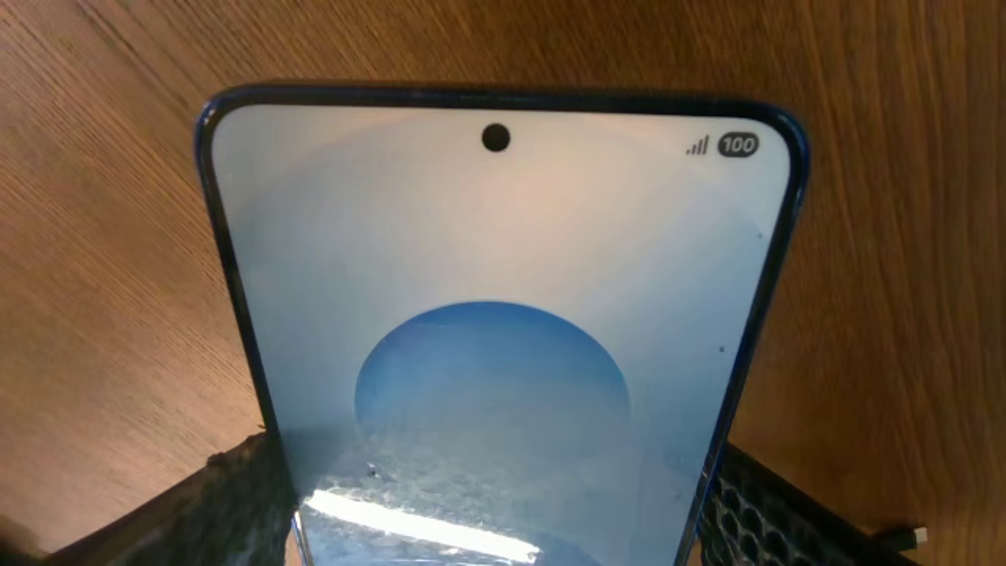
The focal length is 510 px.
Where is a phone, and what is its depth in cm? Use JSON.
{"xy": [500, 250], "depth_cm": 6.6}
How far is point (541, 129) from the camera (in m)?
0.061
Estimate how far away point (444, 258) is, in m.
0.067
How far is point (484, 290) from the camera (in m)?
0.069
